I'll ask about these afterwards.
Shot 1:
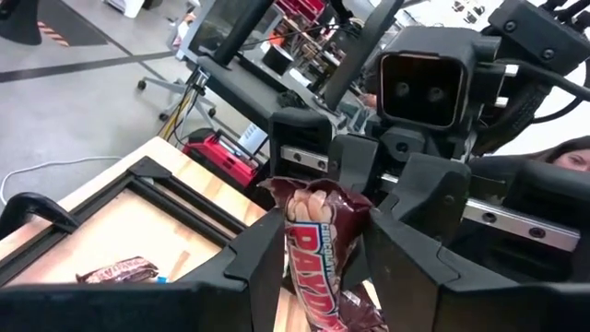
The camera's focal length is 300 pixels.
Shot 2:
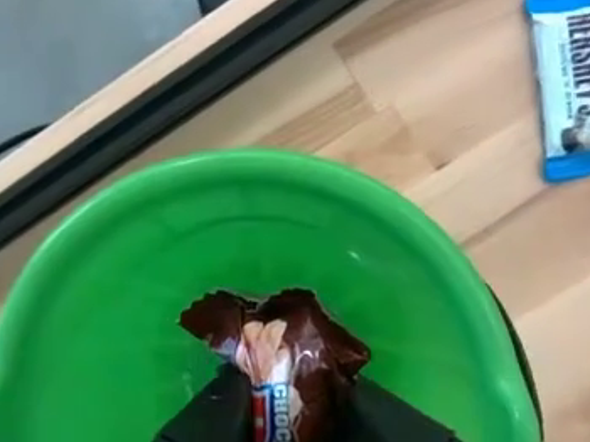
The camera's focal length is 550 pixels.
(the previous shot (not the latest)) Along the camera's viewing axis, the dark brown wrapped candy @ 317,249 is 10.0 centimeters out.
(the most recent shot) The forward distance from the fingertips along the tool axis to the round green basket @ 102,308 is 9.9 centimeters.
